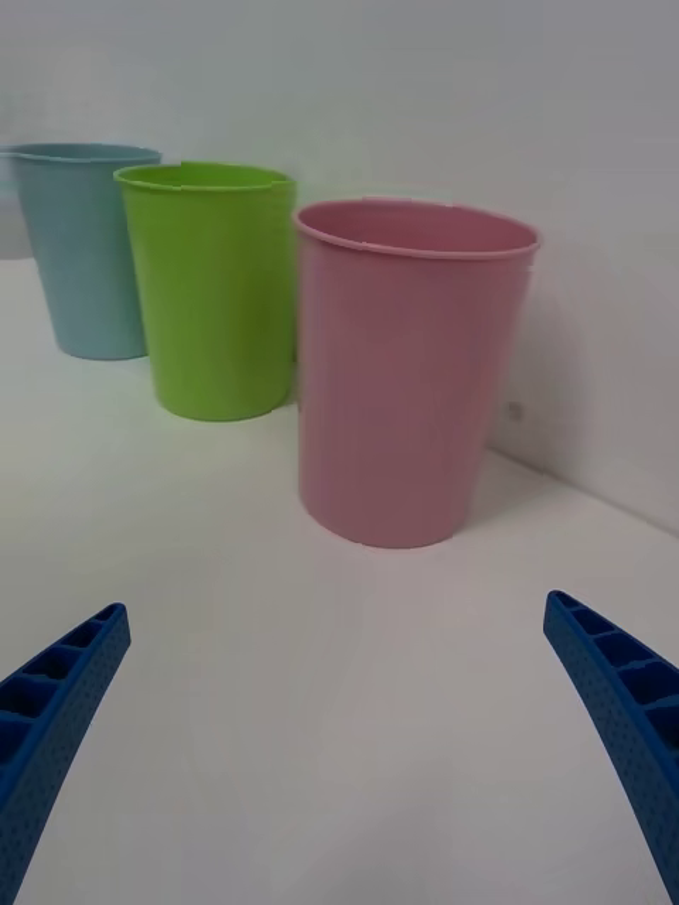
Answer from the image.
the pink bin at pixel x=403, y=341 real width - 133 mm.
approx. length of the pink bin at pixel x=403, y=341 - 265 mm.
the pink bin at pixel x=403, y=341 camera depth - 326 mm.
